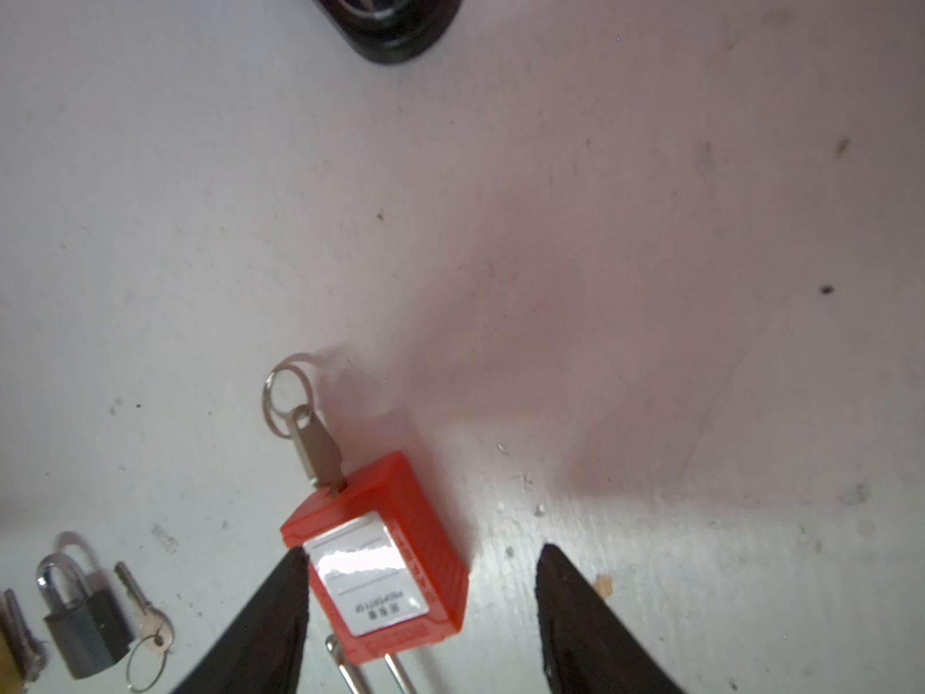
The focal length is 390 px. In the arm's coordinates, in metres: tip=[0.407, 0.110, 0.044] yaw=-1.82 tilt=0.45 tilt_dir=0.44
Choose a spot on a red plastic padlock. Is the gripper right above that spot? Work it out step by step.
Red plastic padlock: at (375, 558)
Going straight down, the gripper lands at: (429, 527)
Error right in the image ≈ -0.014 m
Error up in the image ≈ -0.007 m
Image right, in the arm's axes = (cos(yaw), sin(yaw)) = (cos(-1.82), sin(-1.82)) = (-0.247, -0.969)
Image up, in the arm's axes = (-sin(yaw), cos(yaw)) = (0.969, -0.247)
Move = error right · image right + error up · image up = -0.014 · (-0.247, -0.969) + (-0.007) · (0.969, -0.247) = (-0.003, 0.015) m
New position = tip + move = (0.407, 0.110) + (-0.003, 0.015) = (0.404, 0.125) m
Distance to move = √((-0.003)² + 0.015²) = 0.015 m
Lined up (within 0.02 m)? 0.015 < 0.02, so yes
